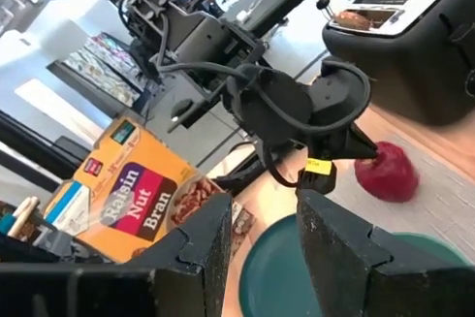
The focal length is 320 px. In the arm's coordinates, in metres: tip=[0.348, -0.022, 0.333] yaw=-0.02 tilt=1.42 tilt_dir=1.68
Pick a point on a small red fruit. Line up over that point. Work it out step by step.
Small red fruit: at (388, 176)
Where the gripper would land: below the picture
Gap right in the picture ~ 0.022 m
Gap up in the picture ~ 0.245 m
Picture right, in the arm's axes = (cos(yaw), sin(yaw)) = (cos(-0.02), sin(-0.02)) = (1.000, -0.020)
Picture up, in the arm's axes = (-sin(yaw), cos(yaw)) = (0.020, 1.000)
Move = gap right * picture right + gap up * picture up = 0.022 * (1.000, -0.020) + 0.245 * (0.020, 1.000) = (0.027, 0.245) m
Goal = tip + move = (0.348, -0.022) + (0.027, 0.245) = (0.375, 0.223) m
Distance to move = sqrt(0.027**2 + 0.245**2) = 0.246 m
Lined up to begin with (within 0.02 m)? 0.246 >= 0.02, so no
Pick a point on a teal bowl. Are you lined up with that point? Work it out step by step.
Teal bowl: at (275, 289)
Where the gripper would land: below the picture
Gap right in the picture ~ -0.215 m
Gap up in the picture ~ 0.216 m
Picture right, in the arm's axes = (cos(yaw), sin(yaw)) = (cos(-0.02), sin(-0.02)) = (1.000, -0.020)
Picture up, in the arm's axes = (-sin(yaw), cos(yaw)) = (0.020, 1.000)
Move = gap right * picture right + gap up * picture up = -0.215 * (1.000, -0.020) + 0.216 * (0.020, 1.000) = (-0.211, 0.220) m
Goal = tip + move = (0.348, -0.022) + (-0.211, 0.220) = (0.137, 0.198) m
Distance to move = sqrt((-0.211)**2 + 0.220**2) = 0.305 m
Lined up (within 0.02 m)? 0.305 >= 0.02, so no
